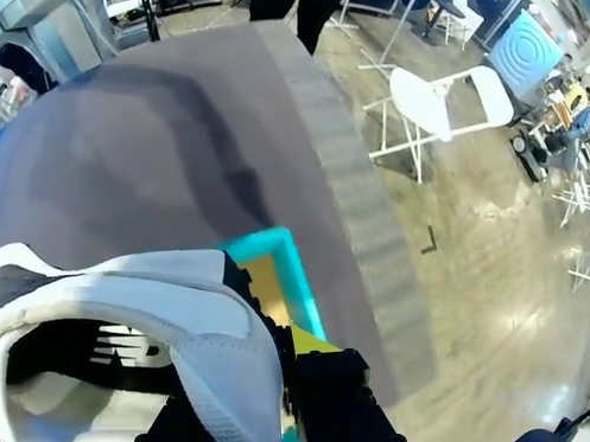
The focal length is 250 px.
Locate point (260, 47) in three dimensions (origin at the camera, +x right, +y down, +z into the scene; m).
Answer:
(-0.076, -0.442, 0.524)

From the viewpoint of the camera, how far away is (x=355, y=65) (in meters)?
1.67

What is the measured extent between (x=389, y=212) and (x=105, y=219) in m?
0.52

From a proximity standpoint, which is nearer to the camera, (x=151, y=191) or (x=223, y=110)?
(x=151, y=191)

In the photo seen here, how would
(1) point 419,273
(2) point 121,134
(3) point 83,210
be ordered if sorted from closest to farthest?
(3) point 83,210 → (2) point 121,134 → (1) point 419,273

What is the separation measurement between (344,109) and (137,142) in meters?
0.43

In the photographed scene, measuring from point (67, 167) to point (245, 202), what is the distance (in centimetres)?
40.9

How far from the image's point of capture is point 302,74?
51.2 centimetres

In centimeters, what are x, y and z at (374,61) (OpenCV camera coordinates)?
(70.4, -135.8, 174.5)

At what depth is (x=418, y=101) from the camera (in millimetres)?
1042

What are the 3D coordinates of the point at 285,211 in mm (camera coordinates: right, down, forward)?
(-15, -15, 408)

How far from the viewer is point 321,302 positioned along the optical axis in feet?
1.23

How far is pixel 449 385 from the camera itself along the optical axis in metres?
1.13

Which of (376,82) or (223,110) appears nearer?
(223,110)

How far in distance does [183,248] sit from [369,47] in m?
2.33

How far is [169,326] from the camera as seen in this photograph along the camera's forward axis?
0.07 m

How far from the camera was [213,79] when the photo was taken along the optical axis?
469 millimetres

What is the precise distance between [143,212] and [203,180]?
11.9 centimetres

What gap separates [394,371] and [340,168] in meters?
0.38

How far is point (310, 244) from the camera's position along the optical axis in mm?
399

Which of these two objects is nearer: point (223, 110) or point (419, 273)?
point (223, 110)

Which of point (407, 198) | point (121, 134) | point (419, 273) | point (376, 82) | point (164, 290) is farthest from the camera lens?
point (376, 82)

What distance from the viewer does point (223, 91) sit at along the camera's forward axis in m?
0.46
